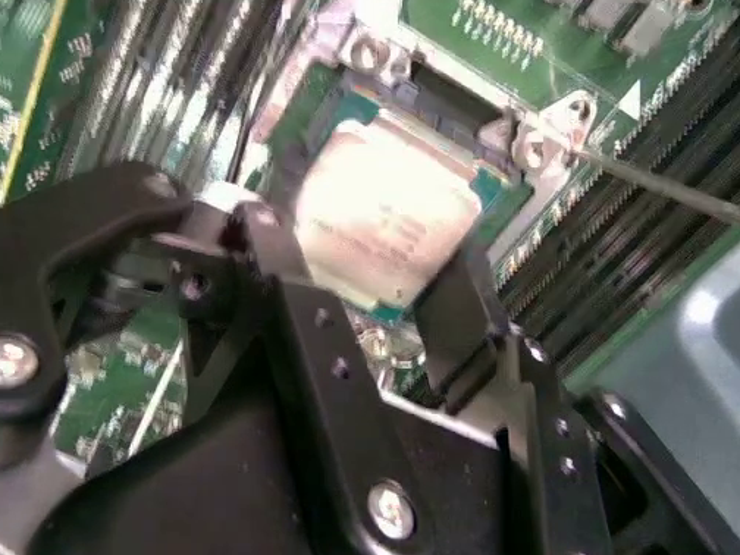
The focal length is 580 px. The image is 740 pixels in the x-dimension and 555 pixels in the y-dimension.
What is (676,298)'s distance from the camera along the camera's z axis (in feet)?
0.568

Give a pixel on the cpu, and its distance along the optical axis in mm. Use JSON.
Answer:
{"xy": [391, 203], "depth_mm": 145}

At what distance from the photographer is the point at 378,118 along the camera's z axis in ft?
0.444

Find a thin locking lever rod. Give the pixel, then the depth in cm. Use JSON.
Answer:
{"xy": [699, 200], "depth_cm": 15.5}

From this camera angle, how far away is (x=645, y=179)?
151mm

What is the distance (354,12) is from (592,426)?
0.098 meters

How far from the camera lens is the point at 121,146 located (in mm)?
139

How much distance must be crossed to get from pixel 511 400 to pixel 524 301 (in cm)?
7.2

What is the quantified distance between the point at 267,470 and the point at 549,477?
4.0cm

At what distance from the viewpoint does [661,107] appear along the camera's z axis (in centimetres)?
14.1

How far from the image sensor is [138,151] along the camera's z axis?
14.1 centimetres

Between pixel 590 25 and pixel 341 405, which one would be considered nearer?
pixel 341 405

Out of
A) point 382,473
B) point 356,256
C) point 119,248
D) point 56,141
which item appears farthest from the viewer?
point 356,256

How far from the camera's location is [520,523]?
78 mm

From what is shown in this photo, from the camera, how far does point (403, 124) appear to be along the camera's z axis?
0.136 meters

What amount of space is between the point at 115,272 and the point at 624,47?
0.383 ft

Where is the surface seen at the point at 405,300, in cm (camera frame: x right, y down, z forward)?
(1.0, 0.6, 16.0)

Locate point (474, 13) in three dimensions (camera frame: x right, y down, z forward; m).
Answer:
(0.023, -0.058, 0.128)

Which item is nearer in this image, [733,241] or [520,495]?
[520,495]
